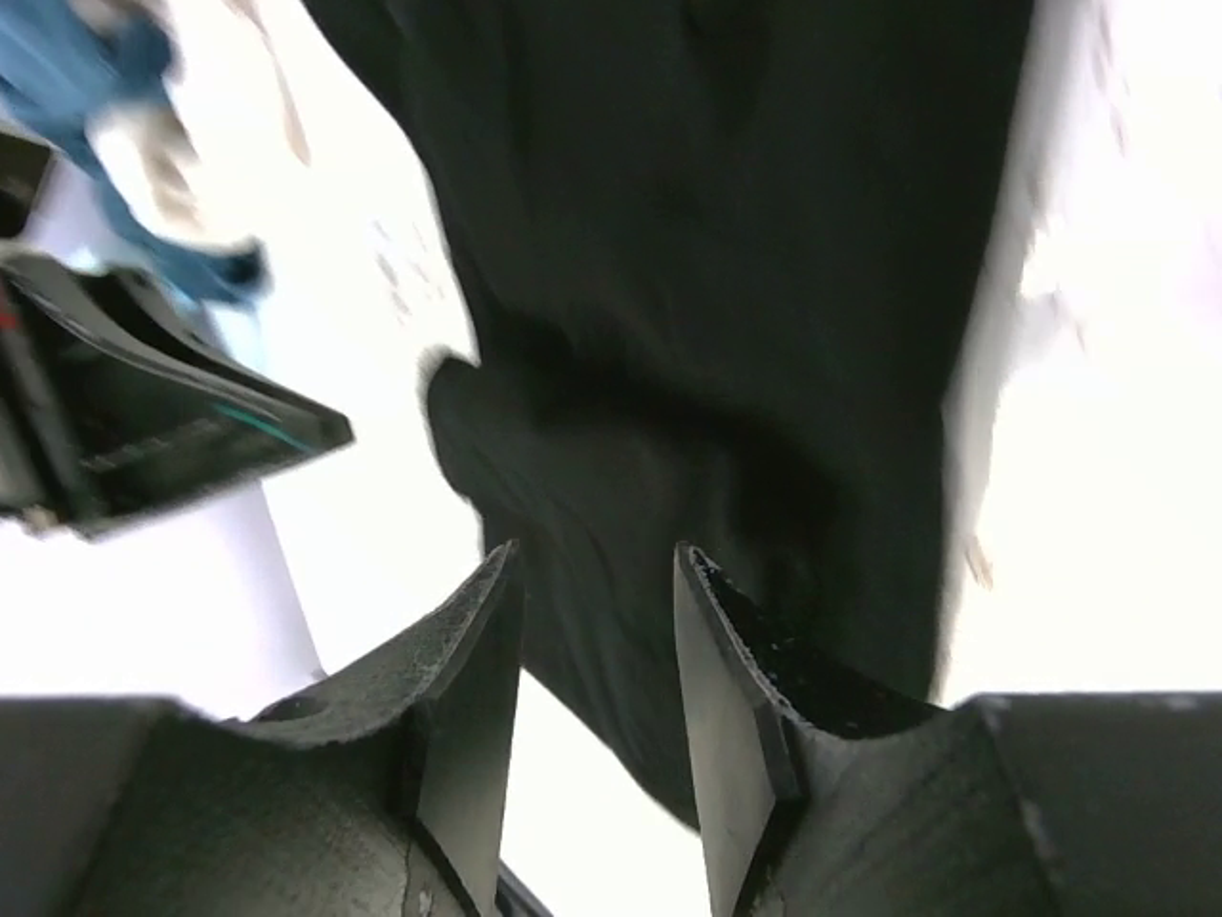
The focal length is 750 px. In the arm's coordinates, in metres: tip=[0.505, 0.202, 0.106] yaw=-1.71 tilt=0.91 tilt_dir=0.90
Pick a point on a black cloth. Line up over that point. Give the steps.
Black cloth: pixel (715, 209)
Going straight down, the gripper lands at: (820, 451)
Gap right in the image: about -0.041 m
Gap up in the image: about 0.057 m
Image right, in the arm's axes = (cos(yaw), sin(yaw)) = (cos(-1.71), sin(-1.71)) = (-0.139, -0.990)
Image up, in the arm's axes = (-sin(yaw), cos(yaw)) = (0.990, -0.139)
Move = gap right * image right + gap up * image up = -0.041 * (-0.139, -0.990) + 0.057 * (0.990, -0.139) = (0.062, 0.033) m
New position = tip + move = (0.505, 0.202) + (0.062, 0.033) = (0.567, 0.235) m
Distance to move = sqrt(0.062^2 + 0.033^2) = 0.070 m
Lined up before moving (within 0.02 m)? 0.070 >= 0.02, so no
